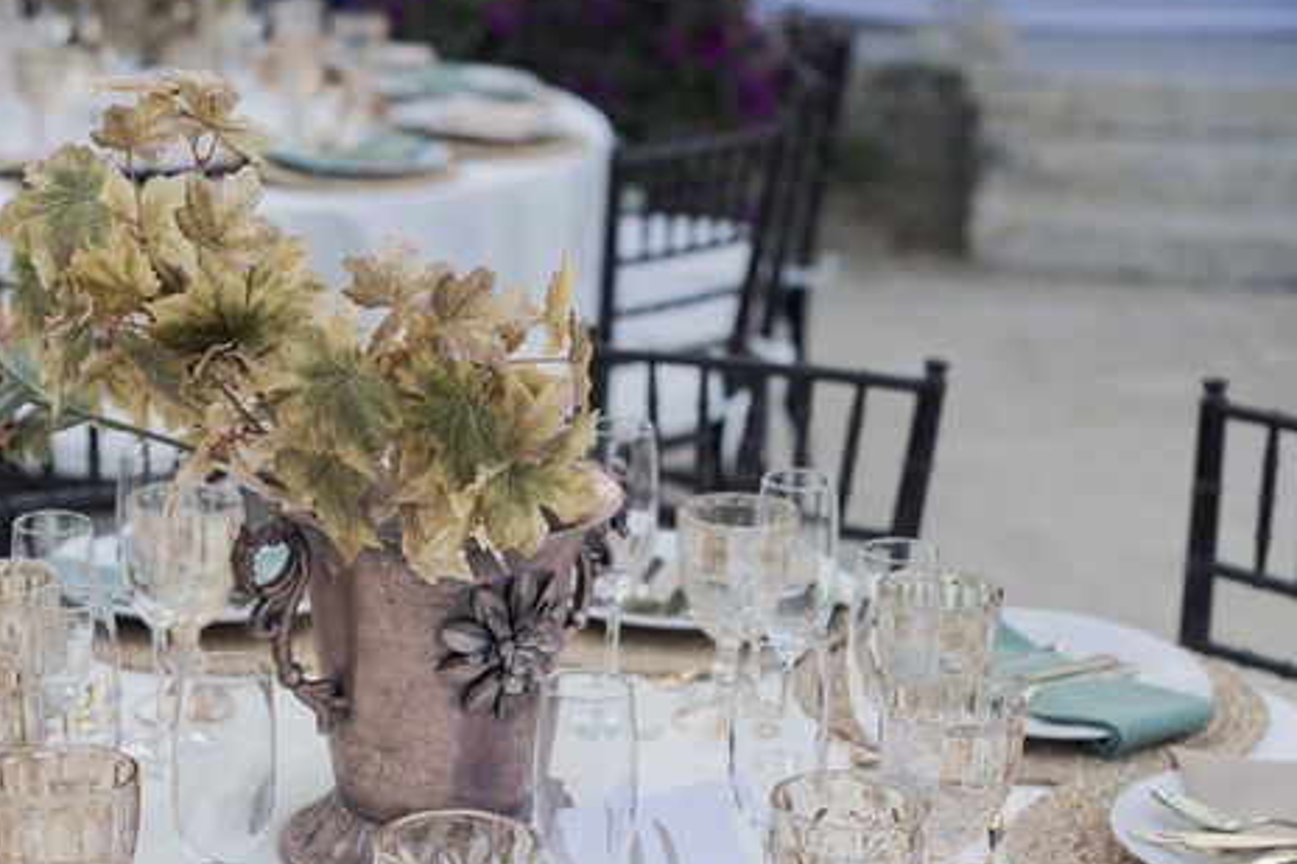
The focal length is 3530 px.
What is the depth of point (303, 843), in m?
2.258
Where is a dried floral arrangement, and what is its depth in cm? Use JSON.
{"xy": [255, 348], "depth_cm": 205.2}
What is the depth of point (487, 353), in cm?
202.3
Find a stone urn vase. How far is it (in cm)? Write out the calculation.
Location: (415, 675)
Opposite edges: (280, 854), (605, 479)
Size in pixels = sqrt((605 - 280)^2 + (854 - 479)^2) = 496 px
Real size: about 30.5 cm
Distance from the camera = focal length * real size / size in pixels = 3530 * 30.5 / 496 = 217.1 cm
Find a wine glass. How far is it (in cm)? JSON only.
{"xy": [222, 837], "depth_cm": 199.2}
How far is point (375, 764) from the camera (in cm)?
220.2
